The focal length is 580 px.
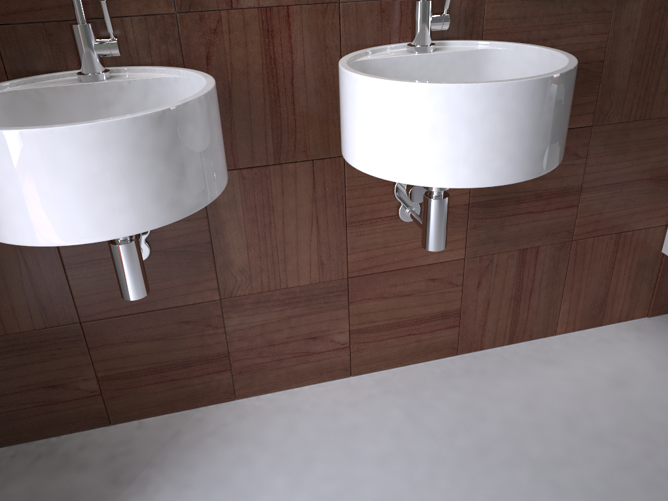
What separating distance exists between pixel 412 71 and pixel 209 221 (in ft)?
1.77

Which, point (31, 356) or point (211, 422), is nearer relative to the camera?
point (31, 356)

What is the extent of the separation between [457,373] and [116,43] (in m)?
1.16

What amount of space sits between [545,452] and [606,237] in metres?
0.62

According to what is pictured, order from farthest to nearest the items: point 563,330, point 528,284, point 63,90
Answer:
point 563,330, point 528,284, point 63,90

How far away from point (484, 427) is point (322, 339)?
1.49 ft

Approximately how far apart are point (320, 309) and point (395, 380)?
31 cm

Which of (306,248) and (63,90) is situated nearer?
(63,90)

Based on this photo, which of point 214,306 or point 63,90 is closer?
point 63,90

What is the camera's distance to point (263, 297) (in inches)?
55.5

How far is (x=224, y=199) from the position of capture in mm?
1271

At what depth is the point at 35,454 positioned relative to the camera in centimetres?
139

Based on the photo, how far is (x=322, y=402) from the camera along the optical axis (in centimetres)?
151

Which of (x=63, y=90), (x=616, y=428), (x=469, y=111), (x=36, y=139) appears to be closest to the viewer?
(x=36, y=139)

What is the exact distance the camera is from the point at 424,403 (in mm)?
1495

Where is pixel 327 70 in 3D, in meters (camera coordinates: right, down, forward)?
(-0.01, -0.37, 1.20)

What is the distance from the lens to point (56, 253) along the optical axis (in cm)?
123

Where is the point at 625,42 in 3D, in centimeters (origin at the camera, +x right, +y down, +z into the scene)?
(68, -48, 134)

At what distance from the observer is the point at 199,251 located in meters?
1.31

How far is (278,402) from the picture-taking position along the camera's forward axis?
4.99ft

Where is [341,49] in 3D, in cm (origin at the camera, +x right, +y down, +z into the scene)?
(2, -41, 119)

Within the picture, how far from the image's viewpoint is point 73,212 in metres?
0.79

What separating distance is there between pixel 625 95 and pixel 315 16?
0.79m
